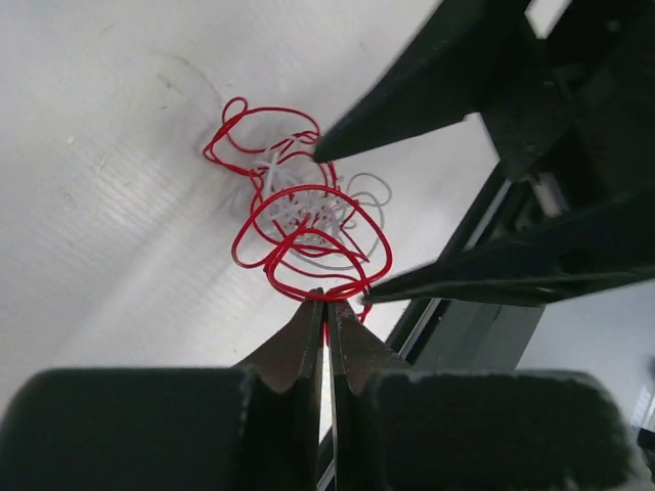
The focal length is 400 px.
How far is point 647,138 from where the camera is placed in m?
0.117

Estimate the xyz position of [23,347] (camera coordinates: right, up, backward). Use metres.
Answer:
(-0.143, -0.045, -0.190)

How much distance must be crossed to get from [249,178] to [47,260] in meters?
0.113

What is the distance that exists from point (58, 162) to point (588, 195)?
0.229m

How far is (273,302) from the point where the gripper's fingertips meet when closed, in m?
0.119

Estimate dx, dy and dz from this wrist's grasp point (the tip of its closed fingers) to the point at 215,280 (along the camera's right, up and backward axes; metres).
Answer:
(-0.064, 0.000, -0.090)

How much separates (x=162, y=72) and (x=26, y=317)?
141mm

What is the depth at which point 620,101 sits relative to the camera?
122 millimetres

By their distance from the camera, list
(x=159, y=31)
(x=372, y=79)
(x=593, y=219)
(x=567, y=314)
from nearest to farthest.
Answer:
(x=593, y=219), (x=159, y=31), (x=372, y=79), (x=567, y=314)

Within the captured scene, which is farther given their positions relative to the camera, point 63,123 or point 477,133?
point 477,133

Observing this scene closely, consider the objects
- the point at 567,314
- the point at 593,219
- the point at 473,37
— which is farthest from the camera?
the point at 567,314

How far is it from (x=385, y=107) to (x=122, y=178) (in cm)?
14.0

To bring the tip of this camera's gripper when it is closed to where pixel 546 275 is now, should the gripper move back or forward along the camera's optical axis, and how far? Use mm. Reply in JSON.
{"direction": "back", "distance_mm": 39}

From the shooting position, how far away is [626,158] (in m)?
0.124

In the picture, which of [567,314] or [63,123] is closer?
[63,123]

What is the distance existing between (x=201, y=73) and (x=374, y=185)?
0.140 m

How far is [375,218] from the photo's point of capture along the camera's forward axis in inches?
11.97

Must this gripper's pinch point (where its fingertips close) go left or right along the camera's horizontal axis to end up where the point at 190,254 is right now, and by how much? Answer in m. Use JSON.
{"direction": "left", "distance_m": 0.075}

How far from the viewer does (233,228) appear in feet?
0.800

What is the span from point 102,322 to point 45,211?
6.1cm

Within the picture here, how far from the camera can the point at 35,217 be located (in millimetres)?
188

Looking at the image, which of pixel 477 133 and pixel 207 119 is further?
pixel 477 133

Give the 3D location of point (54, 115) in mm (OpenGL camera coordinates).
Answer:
(-128, 65, -190)

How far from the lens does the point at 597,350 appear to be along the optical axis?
525mm

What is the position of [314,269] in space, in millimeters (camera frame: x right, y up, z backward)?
(-8, -12, -278)

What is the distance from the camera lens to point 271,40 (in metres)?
0.247

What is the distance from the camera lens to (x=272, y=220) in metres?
0.255
